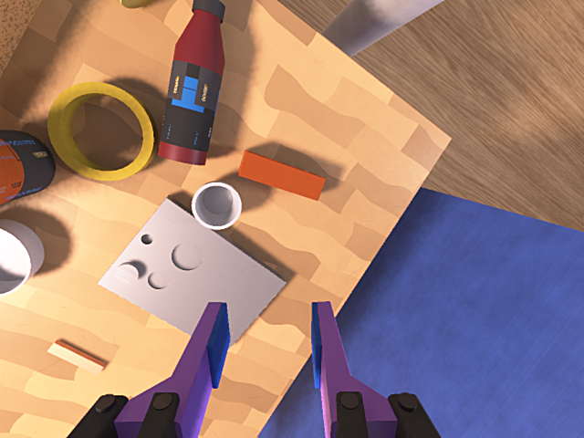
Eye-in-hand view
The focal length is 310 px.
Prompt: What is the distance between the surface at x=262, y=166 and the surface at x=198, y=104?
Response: About 9.0 centimeters

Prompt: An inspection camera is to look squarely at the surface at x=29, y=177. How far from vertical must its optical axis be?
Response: About 90°

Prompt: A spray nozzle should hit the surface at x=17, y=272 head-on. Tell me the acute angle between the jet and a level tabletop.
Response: About 90°

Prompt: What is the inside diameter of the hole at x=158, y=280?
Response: About 2.4 centimeters

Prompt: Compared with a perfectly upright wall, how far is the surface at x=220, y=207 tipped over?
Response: About 90°

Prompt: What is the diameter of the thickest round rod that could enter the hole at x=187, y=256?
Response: About 3.6 centimeters

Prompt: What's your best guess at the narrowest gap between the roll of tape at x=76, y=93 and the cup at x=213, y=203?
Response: About 5.9 centimeters

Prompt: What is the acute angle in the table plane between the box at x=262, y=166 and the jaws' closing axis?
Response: About 20°

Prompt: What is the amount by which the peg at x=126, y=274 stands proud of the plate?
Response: About 0.8 centimeters

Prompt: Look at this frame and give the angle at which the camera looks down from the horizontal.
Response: About 71°

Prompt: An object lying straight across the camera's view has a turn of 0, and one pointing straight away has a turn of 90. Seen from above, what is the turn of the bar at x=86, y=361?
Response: About 42°

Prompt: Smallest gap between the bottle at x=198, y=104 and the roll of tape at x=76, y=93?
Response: About 0.7 centimeters

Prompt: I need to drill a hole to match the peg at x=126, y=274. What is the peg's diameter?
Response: About 2.5 centimeters

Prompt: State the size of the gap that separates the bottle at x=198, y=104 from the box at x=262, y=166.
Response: About 3.7 centimeters

